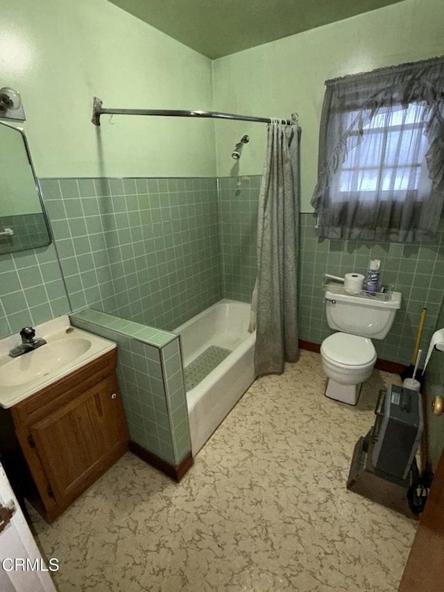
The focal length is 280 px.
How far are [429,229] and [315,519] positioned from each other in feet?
6.02

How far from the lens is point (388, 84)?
171 cm

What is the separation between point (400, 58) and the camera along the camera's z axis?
1687mm

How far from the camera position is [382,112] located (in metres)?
1.77

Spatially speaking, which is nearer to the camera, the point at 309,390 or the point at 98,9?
the point at 98,9

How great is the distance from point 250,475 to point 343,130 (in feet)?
7.50

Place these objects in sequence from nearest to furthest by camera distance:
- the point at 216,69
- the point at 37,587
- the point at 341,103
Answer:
the point at 37,587 → the point at 341,103 → the point at 216,69

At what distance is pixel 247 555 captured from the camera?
122 cm

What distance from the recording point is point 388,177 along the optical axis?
1.87 meters

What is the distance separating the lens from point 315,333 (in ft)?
8.42

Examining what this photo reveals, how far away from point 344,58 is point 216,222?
146cm

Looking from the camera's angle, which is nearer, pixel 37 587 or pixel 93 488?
pixel 37 587

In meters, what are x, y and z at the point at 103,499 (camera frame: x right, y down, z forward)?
(-0.62, 1.07, 1.46)

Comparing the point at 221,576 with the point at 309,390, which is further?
the point at 309,390

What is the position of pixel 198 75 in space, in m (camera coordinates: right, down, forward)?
(-0.18, -1.69, 2.14)

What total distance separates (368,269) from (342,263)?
19 centimetres

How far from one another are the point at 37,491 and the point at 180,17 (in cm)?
266

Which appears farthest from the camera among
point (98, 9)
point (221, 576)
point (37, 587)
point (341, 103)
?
point (341, 103)

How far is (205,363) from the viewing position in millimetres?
2379

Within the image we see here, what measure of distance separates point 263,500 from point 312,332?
1486mm

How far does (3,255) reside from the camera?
51.9 inches

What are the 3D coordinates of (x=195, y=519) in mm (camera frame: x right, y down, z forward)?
(-131, 1093, 1358)

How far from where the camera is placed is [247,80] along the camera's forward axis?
216 cm
